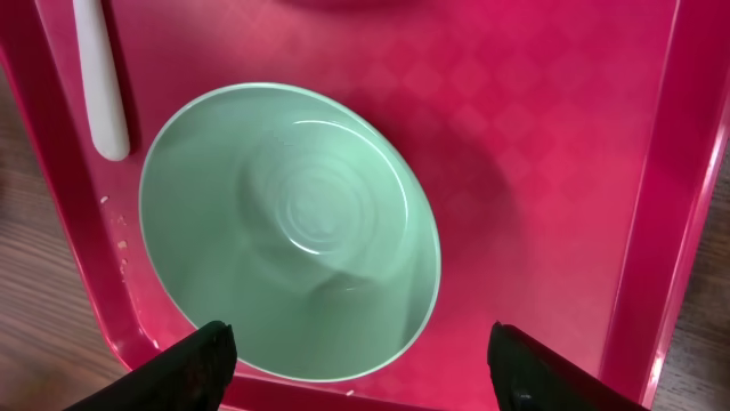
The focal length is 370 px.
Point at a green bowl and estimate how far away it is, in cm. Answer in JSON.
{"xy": [290, 233], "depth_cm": 18.7}
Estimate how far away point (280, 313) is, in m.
0.180
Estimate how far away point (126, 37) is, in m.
0.174
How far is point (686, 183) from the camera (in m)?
0.126
